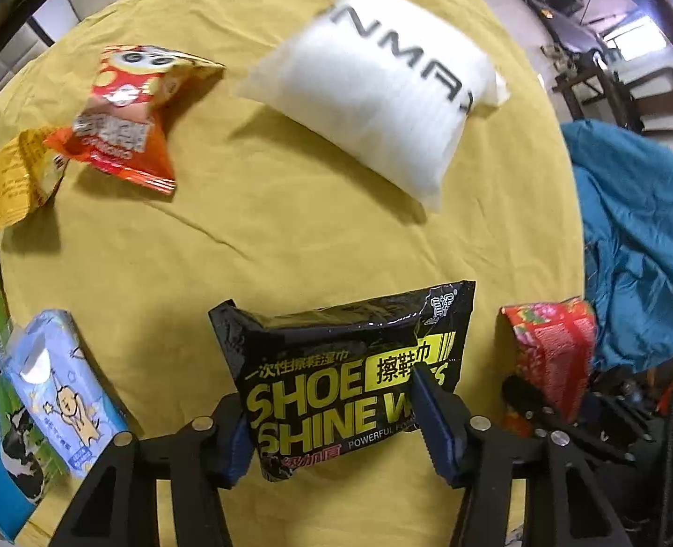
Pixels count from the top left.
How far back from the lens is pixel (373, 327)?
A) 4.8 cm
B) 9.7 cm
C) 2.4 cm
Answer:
B
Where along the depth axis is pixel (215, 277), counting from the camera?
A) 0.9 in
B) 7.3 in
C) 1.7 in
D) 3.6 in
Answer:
B
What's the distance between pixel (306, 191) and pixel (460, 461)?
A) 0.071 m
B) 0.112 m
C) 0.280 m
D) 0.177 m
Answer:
D
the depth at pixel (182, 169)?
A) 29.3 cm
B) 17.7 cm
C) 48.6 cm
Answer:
B
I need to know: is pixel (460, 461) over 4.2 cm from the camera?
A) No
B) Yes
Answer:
B
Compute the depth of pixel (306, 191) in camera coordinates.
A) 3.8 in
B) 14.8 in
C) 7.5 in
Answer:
C
